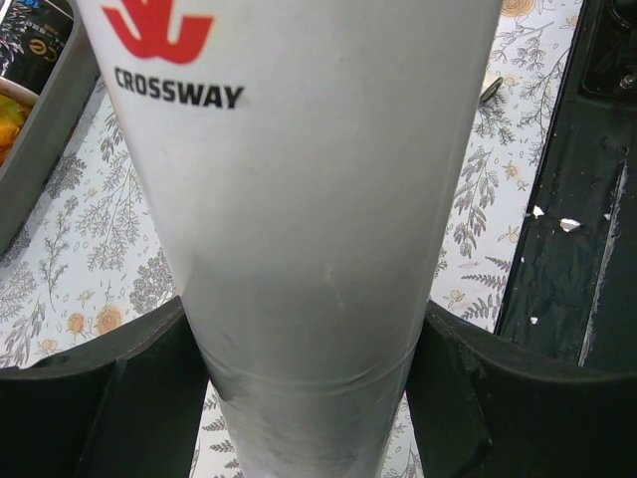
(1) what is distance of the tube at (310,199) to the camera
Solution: 0.060 m
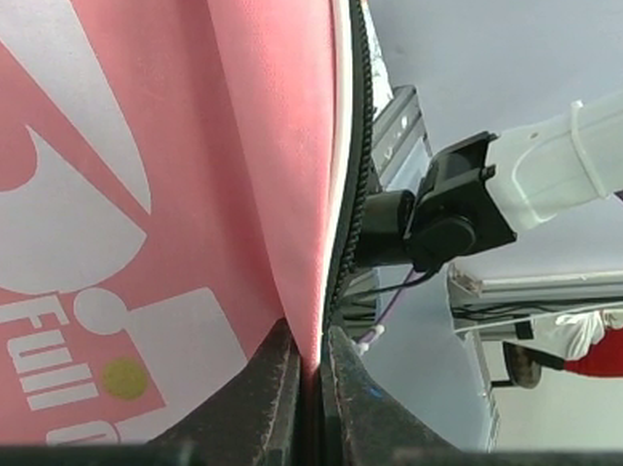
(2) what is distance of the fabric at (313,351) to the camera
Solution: 0.119 m
